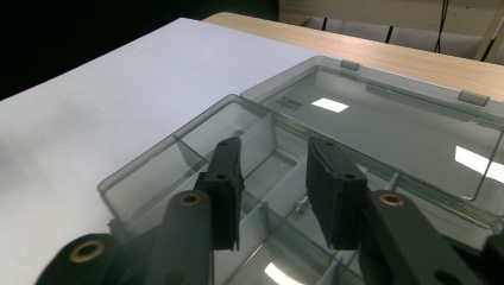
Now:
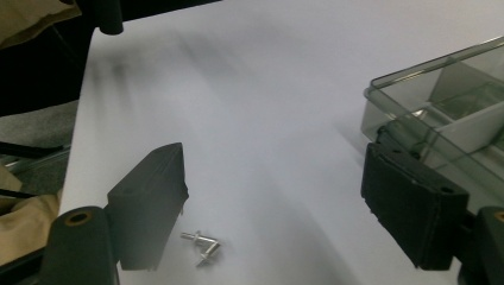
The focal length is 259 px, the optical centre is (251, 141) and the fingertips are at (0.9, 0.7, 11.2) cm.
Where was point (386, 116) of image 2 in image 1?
[111, 215]
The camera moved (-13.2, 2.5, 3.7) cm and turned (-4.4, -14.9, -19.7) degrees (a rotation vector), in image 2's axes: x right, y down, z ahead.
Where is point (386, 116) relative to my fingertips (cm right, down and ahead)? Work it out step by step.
In image 1: (111, 215)
Lens distortion: small
With the camera's turn undone = (111, 215) rotated by (4.4, 14.9, 19.7) degrees = (178, 153)
Disparity in x = 178 − 386 = -208 px
Pixels from centre = 178 − 251 = -73 px
Depth = (focal length × move right − pixels from centre × move ahead) / disparity = (259 × (-13.2) − (-73) × 3.7) / (-208) = (-3418.8 − (-270.1)) / (-208) = -3148.7 / (-208) = 15.1 cm
Right of the camera = (x − centre x) × depth / focal length = (386 − 251) × 15.1 / 259 = 7.9 cm
Down from the camera = (y − centre y) × depth / focal length = (116 − 141) × 15.1 / 259 = -1.5 cm
From the fingertips = (right, down, depth) − fingertips = (7.9, -1.5, 15.1) − (0.9, 0.7, 11.2) = (7.0, -2.2, 3.9) cm
Would the fingertips close on that exact spot? no
